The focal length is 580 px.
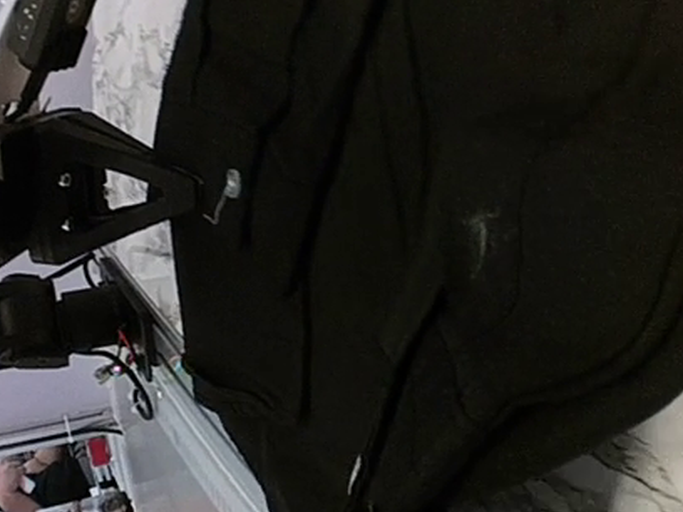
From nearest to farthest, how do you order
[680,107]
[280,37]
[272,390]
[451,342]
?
[680,107], [451,342], [280,37], [272,390]

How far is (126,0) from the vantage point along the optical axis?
1.477ft

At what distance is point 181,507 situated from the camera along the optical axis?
52.4 centimetres

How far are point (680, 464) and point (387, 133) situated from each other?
0.387ft

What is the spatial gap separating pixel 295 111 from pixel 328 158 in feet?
0.085

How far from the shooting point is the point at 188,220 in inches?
11.16

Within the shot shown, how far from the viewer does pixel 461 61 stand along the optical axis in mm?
136

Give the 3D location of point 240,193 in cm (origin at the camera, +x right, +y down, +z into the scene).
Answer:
(-4.3, -2.6, 24.1)

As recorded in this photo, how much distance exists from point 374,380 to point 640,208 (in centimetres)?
10.8

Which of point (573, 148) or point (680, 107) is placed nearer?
point (680, 107)

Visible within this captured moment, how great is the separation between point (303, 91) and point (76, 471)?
1637 millimetres

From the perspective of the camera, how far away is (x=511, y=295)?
127mm

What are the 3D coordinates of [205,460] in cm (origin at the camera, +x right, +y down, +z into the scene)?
(-10.4, 15.5, 41.1)

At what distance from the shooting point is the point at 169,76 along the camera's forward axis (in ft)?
0.957

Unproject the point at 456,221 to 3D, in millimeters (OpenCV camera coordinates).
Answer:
(28, -8, 141)

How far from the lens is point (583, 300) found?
10.9 cm

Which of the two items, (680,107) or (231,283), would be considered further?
(231,283)

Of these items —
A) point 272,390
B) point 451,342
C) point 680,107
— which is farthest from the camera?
point 272,390

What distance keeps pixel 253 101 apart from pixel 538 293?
149 mm

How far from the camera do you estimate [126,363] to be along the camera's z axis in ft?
1.785

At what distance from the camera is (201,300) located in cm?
28.9

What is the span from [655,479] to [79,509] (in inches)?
42.90
